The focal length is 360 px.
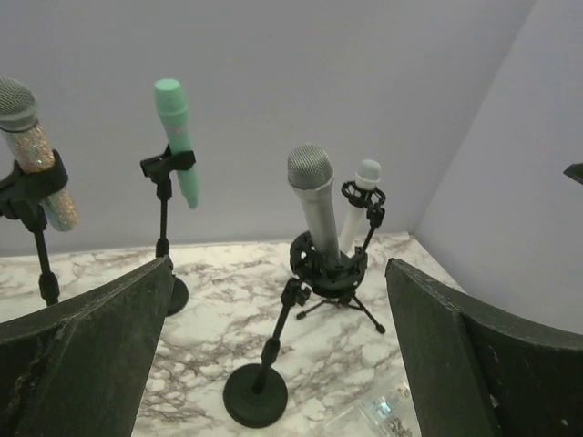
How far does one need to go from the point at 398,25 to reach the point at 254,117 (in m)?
0.358

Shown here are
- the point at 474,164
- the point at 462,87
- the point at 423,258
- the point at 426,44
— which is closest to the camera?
the point at 426,44

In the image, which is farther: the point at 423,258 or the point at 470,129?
the point at 423,258

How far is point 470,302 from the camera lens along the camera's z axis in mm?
96

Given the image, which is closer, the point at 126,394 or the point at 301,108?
the point at 126,394

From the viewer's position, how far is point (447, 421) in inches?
3.64

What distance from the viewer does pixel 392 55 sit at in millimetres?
780

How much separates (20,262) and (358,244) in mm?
822

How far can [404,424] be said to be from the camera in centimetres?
62.4

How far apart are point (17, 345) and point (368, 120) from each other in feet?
2.867

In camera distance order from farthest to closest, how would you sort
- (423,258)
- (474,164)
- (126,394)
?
(423,258), (474,164), (126,394)

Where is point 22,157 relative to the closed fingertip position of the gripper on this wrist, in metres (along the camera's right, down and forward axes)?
(-0.318, -0.096, 0.272)

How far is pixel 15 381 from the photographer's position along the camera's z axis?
66 millimetres

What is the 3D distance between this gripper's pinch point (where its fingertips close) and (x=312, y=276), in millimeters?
316

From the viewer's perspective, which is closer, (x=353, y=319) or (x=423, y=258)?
(x=353, y=319)

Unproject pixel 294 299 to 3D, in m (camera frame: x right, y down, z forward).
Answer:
(0.001, 0.098, 0.460)

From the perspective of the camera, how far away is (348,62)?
75.2 cm

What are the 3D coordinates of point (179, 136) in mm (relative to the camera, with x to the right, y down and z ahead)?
(-174, -133, 544)

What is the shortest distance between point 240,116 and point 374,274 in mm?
534

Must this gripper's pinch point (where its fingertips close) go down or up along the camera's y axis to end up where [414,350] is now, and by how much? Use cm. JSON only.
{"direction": "down", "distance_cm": 2.4}

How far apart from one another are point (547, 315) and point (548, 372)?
3.189 feet

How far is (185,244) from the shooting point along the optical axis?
88.1cm

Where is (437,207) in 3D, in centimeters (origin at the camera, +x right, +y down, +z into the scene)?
(45.2, -4.9, 112.0)

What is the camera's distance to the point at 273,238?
98.5 centimetres

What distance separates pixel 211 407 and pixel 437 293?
0.577 m

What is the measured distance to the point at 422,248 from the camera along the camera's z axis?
112.0 centimetres

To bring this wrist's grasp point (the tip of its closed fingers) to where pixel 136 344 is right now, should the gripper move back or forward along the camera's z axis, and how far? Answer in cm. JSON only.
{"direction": "back", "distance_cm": 3.3}
